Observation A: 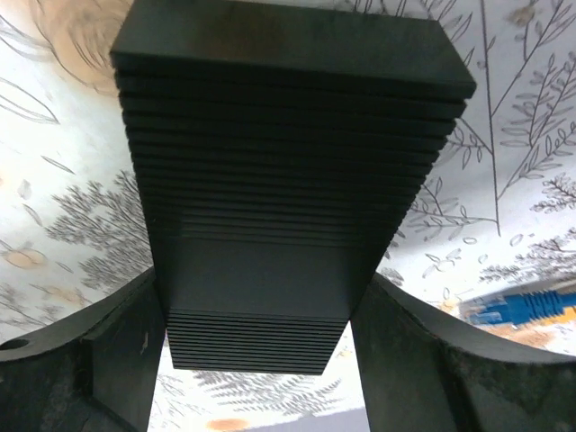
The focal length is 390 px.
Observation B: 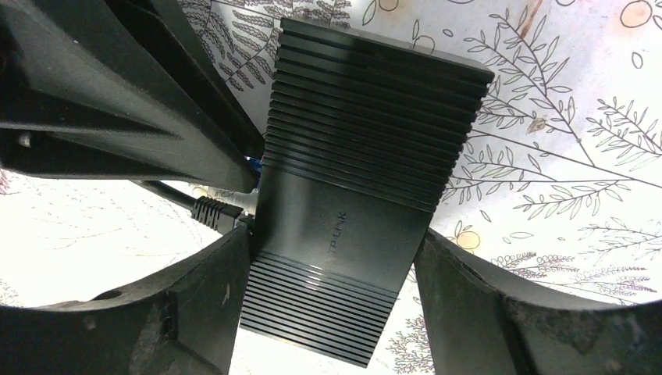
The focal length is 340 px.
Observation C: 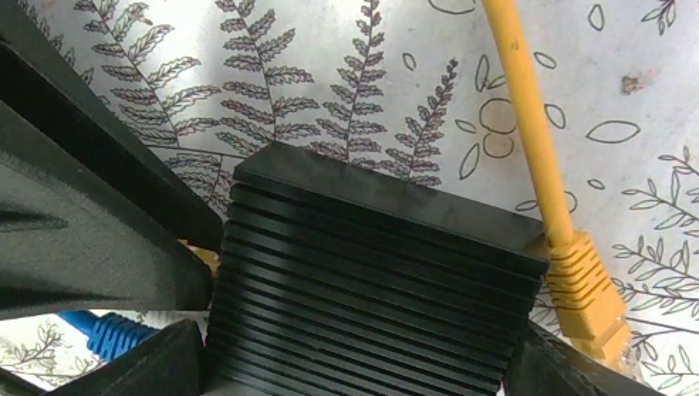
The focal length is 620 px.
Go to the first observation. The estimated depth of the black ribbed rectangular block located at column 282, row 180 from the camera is 9 cm.
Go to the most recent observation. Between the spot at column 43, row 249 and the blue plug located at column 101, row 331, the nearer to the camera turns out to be the spot at column 43, row 249.
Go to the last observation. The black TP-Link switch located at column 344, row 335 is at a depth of 13 cm.
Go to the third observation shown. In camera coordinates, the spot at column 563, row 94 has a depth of 14 cm.
